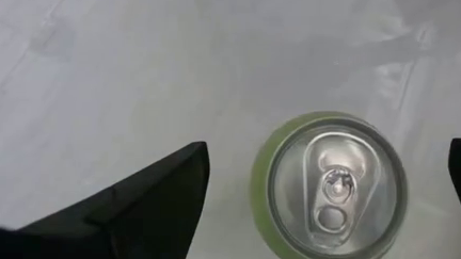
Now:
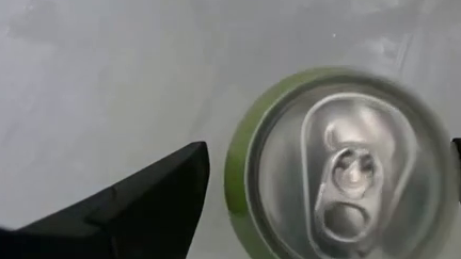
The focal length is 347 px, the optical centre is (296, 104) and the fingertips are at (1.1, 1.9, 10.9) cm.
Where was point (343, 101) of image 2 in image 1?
[333, 137]
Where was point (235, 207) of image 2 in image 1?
[258, 209]
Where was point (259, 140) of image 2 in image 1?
[275, 162]
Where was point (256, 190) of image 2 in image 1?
[273, 197]
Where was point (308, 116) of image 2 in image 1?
[308, 147]
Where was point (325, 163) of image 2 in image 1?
[318, 179]
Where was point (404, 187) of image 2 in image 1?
[371, 198]
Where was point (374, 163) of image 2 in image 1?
[351, 180]
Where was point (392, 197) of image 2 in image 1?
[363, 204]
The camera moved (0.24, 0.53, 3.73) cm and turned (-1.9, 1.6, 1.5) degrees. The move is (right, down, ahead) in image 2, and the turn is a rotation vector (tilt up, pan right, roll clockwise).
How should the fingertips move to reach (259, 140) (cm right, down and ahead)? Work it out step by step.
Same point in image 1: (275, 162)
Lens distortion: too large to triangulate
Depth by eye ≈ 9.3 cm
Right of the camera = (x − centre x) × depth / focal length = (259 − 296) × 9.3 / 347 = -1.0 cm
Down from the camera = (y − centre y) × depth / focal length = (140 − 104) × 9.3 / 347 = 1.0 cm
Offset = (right, down, depth) − fingertips = (-1.0, 1.0, 9.3) − (1.1, 1.9, 10.9) = (-2.1, -0.9, -1.6) cm
Between the fingers? maybe
